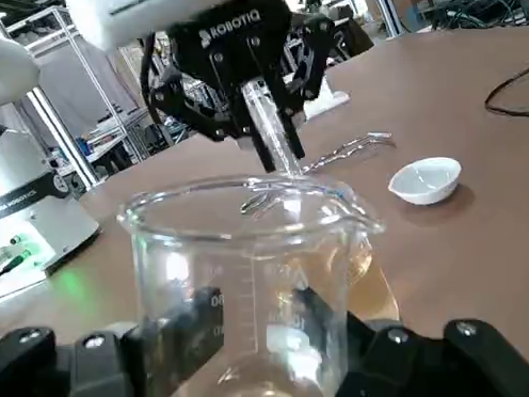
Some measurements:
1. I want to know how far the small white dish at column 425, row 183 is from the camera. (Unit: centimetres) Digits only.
39.4
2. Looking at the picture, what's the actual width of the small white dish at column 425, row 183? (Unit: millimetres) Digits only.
65
